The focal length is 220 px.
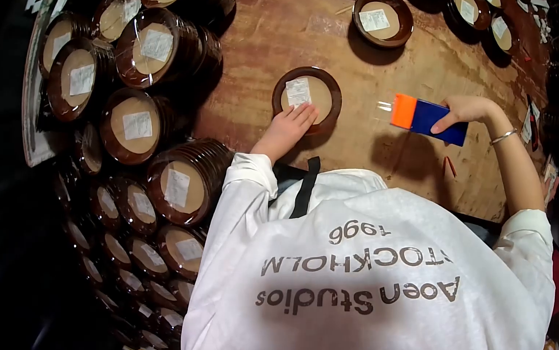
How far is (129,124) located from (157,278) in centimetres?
40.0

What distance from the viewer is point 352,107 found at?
499 mm

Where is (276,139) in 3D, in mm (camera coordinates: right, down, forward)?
(-7, -70, 442)

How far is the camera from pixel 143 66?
12.92 inches

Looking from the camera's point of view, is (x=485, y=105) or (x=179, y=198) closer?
(x=485, y=105)

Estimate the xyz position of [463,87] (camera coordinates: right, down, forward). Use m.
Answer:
(0.501, -0.245, 0.427)

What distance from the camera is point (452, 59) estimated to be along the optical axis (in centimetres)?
40.9

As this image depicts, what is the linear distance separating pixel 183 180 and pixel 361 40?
502 mm

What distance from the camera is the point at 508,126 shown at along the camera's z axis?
0.198 metres

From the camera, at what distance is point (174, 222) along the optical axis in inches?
16.04

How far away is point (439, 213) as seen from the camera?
24.7 centimetres

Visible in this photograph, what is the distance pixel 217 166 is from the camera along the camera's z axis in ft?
1.445

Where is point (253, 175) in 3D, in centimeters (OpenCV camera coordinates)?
(-4.4, 0.0, 37.6)

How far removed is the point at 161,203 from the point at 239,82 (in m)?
0.337

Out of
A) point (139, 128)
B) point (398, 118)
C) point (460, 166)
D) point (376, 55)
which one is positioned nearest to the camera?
point (398, 118)

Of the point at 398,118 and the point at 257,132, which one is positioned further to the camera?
the point at 257,132

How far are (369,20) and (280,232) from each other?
475 mm

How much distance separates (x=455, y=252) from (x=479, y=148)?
51.6 centimetres

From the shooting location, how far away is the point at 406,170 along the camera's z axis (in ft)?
1.723

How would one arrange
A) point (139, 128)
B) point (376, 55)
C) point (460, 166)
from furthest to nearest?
point (460, 166) > point (376, 55) > point (139, 128)

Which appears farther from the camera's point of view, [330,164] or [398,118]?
[330,164]

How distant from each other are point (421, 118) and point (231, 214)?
1.117ft

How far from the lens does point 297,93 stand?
468mm
